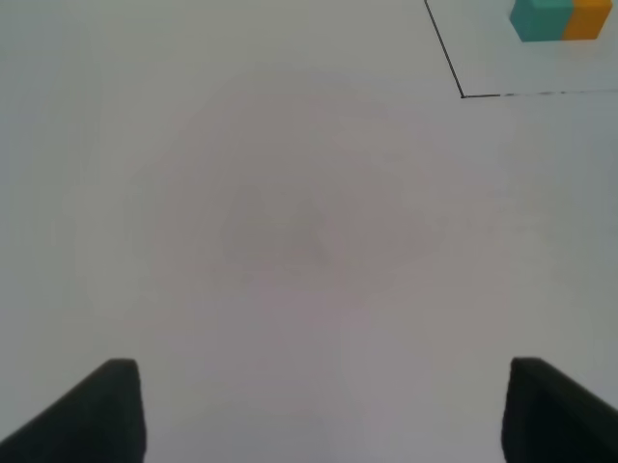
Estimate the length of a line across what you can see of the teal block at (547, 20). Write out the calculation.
Physical span ~ 5.2 cm
Edges: (511, 20), (568, 20)
Span in the image = 568 - 511 = 57 px
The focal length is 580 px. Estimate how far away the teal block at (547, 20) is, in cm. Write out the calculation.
Distance from the camera = focal length * physical span / span in the image = 580 * 5.2 / 57 = 52.9 cm
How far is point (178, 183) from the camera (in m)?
0.437
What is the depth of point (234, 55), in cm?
52.7
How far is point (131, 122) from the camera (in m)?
0.473
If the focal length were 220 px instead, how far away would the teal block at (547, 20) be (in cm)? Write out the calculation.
Distance from the camera = focal length * physical span / span in the image = 220 * 5.2 / 57 = 20.1 cm
